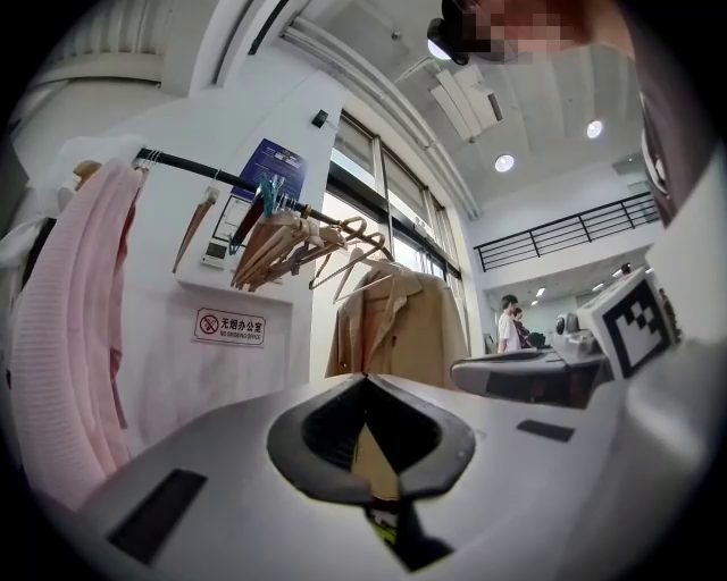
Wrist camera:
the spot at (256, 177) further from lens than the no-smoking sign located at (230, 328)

yep

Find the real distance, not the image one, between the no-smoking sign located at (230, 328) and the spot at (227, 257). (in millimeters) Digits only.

256

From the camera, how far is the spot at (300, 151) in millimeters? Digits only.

849

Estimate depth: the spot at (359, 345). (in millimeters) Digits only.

521

